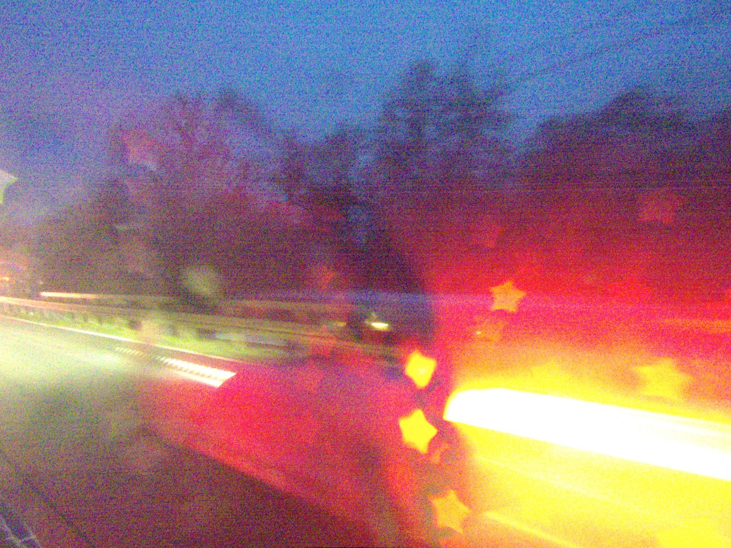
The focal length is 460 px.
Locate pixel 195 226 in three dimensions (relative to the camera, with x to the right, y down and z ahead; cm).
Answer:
(-2450, -666, 6500)

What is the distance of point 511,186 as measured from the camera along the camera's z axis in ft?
77.9

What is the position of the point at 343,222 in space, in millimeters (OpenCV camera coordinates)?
(-2475, -5518, 50423)

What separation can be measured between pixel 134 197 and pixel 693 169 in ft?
213

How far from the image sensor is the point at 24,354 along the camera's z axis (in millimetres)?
9476

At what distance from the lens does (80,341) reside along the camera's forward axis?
11.5 m

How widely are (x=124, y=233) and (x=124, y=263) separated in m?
4.28

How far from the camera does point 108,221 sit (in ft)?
185

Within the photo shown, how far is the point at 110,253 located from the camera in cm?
6852

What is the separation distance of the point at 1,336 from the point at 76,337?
2312 millimetres

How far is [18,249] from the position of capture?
35.2m

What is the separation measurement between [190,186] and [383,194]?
32.9 m

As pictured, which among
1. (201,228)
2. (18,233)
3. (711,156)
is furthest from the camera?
(201,228)

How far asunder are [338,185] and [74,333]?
136 feet

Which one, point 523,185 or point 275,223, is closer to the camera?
point 523,185

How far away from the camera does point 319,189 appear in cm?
5047

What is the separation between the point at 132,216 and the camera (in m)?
58.9

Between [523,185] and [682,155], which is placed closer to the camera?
[682,155]

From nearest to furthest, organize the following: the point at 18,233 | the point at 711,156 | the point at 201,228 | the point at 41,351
1. the point at 41,351
2. the point at 711,156
3. the point at 18,233
4. the point at 201,228

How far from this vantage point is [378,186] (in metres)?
49.2

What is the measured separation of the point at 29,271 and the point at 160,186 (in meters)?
22.3

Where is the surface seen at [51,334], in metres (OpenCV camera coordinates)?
(-9.34, 1.75, 13.25)

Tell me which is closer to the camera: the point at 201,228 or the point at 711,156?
the point at 711,156
